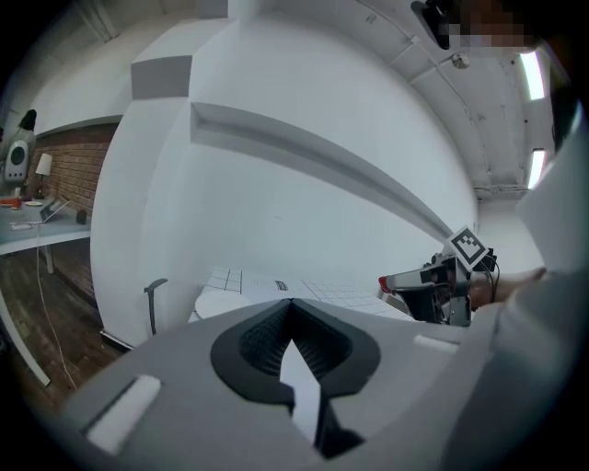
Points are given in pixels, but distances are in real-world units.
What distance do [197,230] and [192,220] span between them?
0.057 meters

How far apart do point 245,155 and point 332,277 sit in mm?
884

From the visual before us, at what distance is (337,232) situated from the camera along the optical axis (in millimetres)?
834

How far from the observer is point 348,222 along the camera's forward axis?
0.847 metres

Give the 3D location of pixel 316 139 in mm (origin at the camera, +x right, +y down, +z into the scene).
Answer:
(117, -479, 619)

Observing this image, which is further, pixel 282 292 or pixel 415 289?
pixel 282 292

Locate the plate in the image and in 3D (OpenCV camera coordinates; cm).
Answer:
[225,301], at (-18.6, 18.5, 33.6)

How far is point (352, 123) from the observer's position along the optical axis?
2.082ft

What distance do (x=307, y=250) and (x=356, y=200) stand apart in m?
0.463

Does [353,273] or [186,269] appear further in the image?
[353,273]

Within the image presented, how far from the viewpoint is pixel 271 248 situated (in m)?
0.738

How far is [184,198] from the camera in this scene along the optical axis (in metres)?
0.591

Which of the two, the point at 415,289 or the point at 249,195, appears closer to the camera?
the point at 415,289

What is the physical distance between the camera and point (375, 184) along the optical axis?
34.67 inches

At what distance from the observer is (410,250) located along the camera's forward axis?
1.081 m

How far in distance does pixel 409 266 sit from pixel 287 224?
49.68 inches

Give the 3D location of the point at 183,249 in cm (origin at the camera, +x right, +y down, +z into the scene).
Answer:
(-57.2, 8.4, 61.6)

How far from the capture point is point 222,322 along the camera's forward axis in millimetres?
63
